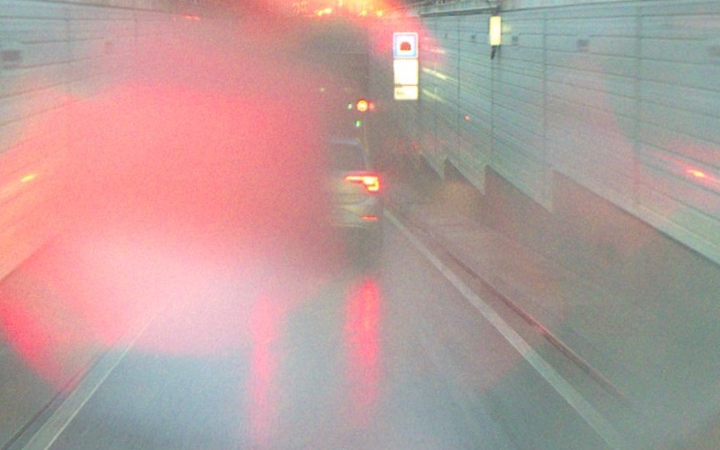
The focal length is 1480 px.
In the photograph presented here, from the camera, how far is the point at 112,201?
47.3 ft

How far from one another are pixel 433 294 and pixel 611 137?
23292 millimetres

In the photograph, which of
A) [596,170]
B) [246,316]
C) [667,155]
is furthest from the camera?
[246,316]

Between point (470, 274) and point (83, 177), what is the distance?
81.9 feet

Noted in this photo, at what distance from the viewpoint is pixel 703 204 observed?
35.1 ft

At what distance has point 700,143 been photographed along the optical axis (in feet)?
35.4

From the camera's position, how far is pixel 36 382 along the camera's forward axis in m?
8.39

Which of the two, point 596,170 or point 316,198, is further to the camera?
point 316,198

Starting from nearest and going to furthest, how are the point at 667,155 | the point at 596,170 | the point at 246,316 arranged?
the point at 667,155 → the point at 596,170 → the point at 246,316

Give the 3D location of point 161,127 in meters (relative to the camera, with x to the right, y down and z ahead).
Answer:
(-2.65, -1.24, 19.68)

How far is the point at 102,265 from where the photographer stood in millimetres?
13929

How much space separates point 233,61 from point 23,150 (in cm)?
2702

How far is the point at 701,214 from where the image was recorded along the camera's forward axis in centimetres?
1086

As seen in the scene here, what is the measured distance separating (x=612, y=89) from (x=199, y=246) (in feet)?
19.0

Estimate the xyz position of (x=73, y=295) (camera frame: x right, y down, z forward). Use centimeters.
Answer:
(-239, 56, 1236)

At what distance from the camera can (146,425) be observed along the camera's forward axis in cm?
734

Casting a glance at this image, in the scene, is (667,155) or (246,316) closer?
(667,155)

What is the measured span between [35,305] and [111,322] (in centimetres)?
63

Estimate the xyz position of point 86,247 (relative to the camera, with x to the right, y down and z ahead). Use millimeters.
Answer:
(-2408, 188, 13008)

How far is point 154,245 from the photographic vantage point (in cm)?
1820

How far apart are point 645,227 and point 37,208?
527 centimetres

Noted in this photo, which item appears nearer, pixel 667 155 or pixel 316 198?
pixel 667 155

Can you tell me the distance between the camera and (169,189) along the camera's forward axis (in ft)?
69.2
